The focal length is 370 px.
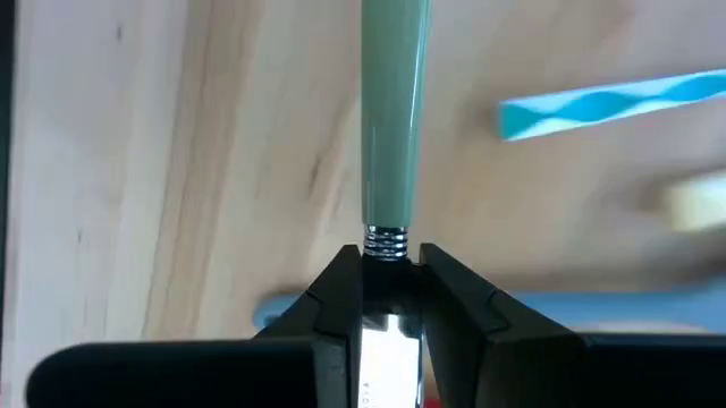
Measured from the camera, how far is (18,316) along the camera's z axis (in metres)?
0.178

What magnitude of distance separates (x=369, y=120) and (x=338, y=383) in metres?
0.055

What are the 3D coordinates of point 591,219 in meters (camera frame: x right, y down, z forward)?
(0.094, 0.007, 0.149)

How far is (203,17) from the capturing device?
0.463 feet

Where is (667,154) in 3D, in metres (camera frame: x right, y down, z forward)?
(0.118, -0.018, 0.141)

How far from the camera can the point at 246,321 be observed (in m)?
0.170

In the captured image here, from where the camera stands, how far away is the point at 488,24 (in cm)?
13.5

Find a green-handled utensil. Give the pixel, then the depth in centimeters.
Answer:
[393, 125], 8.1 centimeters

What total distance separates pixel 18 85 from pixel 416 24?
0.560ft

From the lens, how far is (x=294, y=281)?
0.164 m

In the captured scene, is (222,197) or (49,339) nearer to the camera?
(222,197)

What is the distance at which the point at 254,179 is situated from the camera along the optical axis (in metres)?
0.155

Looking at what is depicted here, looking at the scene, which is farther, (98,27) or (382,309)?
(98,27)

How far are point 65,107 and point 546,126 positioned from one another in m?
0.192

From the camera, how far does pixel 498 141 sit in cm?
14.5

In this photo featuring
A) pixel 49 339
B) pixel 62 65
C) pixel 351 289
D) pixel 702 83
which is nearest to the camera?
pixel 351 289

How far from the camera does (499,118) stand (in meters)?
0.142

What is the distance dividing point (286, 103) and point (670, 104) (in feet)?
0.462
